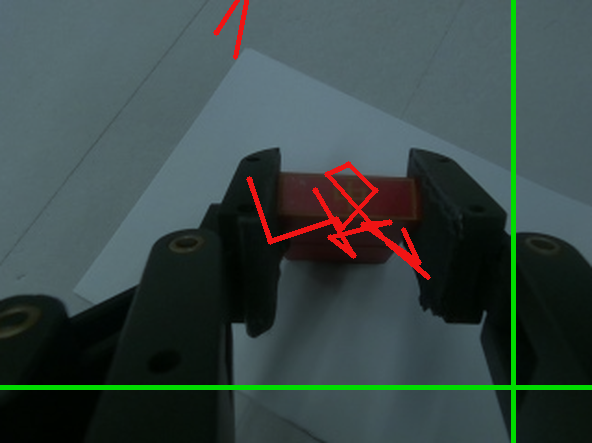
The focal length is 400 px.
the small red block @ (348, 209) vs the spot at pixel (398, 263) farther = the spot at pixel (398, 263)
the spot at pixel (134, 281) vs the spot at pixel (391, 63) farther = the spot at pixel (391, 63)
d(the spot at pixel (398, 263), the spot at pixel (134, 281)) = 85 mm
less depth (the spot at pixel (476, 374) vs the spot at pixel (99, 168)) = the spot at pixel (476, 374)
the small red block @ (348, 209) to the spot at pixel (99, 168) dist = 95 mm
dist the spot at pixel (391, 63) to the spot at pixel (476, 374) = 114 mm
